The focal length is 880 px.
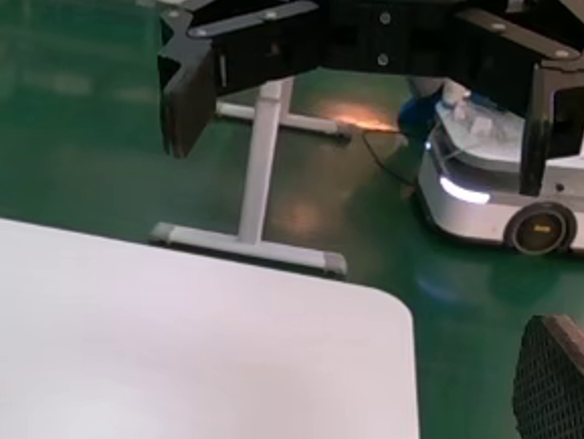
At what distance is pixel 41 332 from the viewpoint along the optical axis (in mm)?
888

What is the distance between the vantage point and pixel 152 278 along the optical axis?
3.332ft

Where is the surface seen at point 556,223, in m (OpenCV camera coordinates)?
(0.780, 0.019, 2.746)

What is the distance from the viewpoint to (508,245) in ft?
9.674

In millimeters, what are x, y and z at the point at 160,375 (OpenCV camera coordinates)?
(-132, 155, 858)

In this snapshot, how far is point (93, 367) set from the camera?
85.1 cm

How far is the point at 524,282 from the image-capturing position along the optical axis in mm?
2776

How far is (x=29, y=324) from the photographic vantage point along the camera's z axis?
0.899 meters

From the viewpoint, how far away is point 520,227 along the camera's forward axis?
2778 millimetres

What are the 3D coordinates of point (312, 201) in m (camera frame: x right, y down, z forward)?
(0.059, -0.057, 3.091)

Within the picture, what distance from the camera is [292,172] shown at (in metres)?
3.275

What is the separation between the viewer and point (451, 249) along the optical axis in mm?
2897
